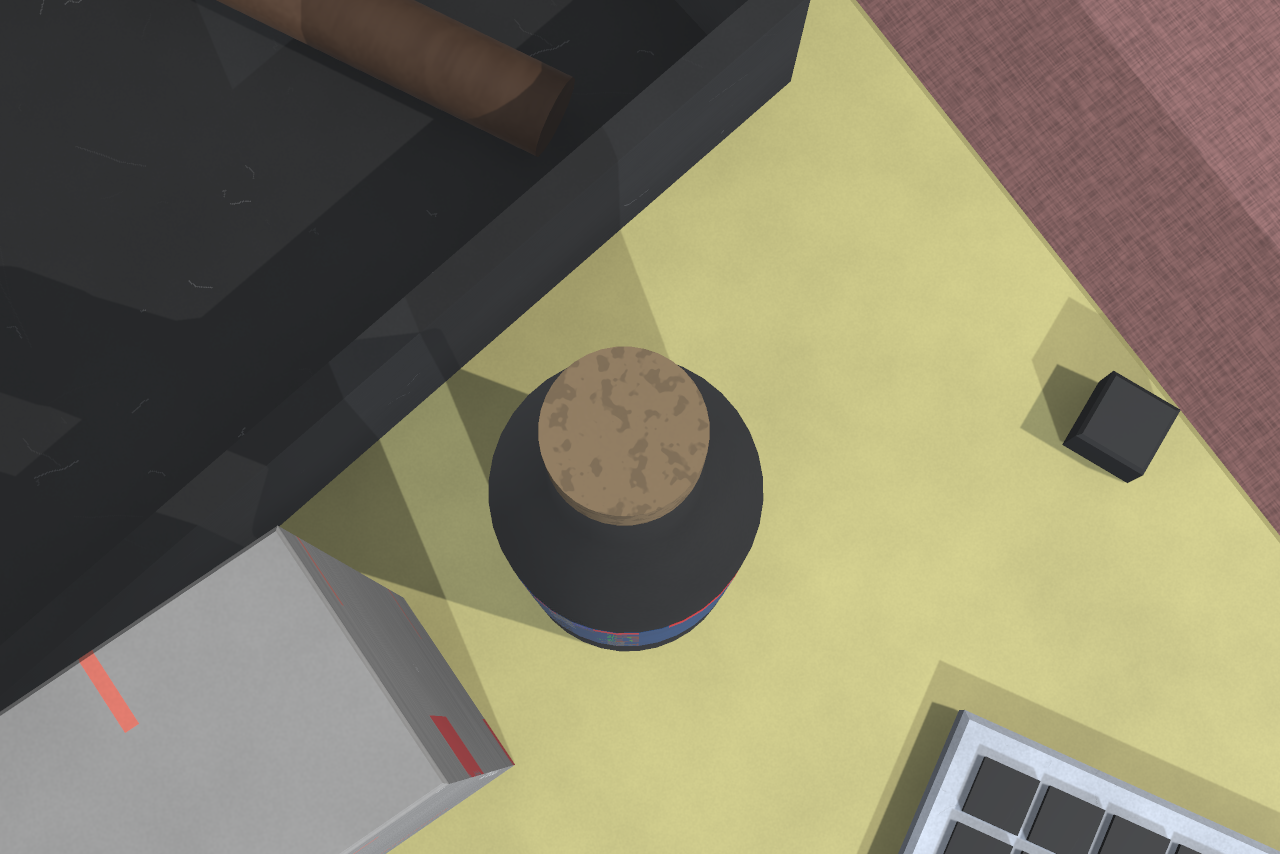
[request] Which is nearer to us in this shot, the cube at pixel <1121, 427> or the bottle at pixel <626, 497>?
[reply] The bottle
[request] Which is nearer to us in this shot, the surface at <55, 121> or the surface at <1147, 291>?
[reply] The surface at <55, 121>
[request] Which is nearer to us in this shot, the surface at <168, 41> or the surface at <1169, 381>?
[reply] The surface at <168, 41>
[request] Which is nearer to us in this shot, the surface at <663, 510> or the surface at <177, 64>?
[reply] The surface at <663, 510>
